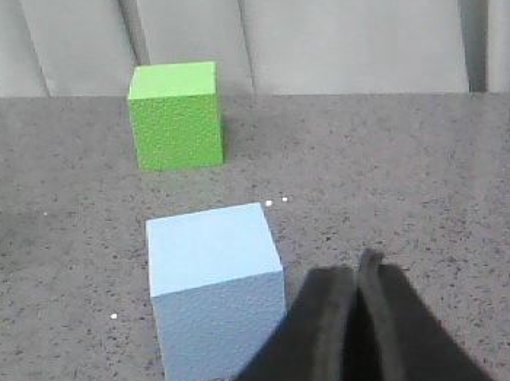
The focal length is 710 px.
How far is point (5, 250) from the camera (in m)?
0.451
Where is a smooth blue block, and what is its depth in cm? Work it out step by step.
Position in the image: (216, 271)
Endpoints: (153, 305), (283, 283)
Size in the image = sqrt((283 - 153)^2 + (305 - 283)^2) = 132 px
Actual size: about 5.9 cm
Distance = focal length * actual size / size in the image = 710 * 5.9 / 132 = 31.7 cm
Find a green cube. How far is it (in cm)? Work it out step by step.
Position in the image: (174, 106)
Endpoints: (170, 64), (180, 166)
Size in the image = sqrt((180 - 170)^2 + (166 - 64)^2) = 102 px
Actual size: about 7.9 cm
Distance = focal length * actual size / size in the image = 710 * 7.9 / 102 = 55.0 cm
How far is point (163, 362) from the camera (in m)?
0.341
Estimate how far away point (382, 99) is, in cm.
64.0
